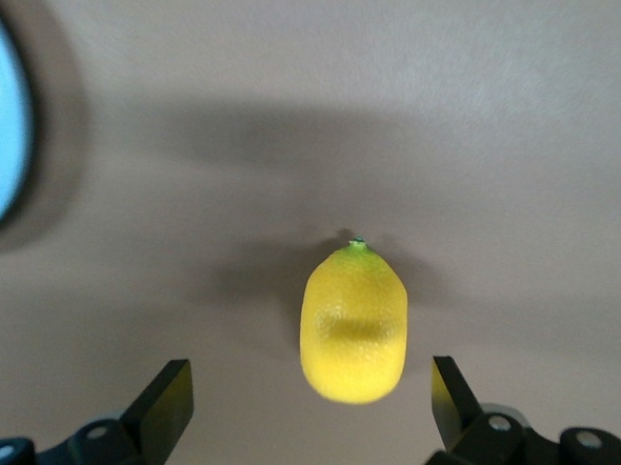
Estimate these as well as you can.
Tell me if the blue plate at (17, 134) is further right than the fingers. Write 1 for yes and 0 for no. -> 0
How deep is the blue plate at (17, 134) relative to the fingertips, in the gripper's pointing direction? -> 7.3 centimeters
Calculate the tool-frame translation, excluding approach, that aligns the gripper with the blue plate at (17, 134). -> left by 16.7 centimeters / up by 9.7 centimeters
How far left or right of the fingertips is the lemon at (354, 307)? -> right by 1.8 centimeters
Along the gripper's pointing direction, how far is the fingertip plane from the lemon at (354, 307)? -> 3.6 centimeters
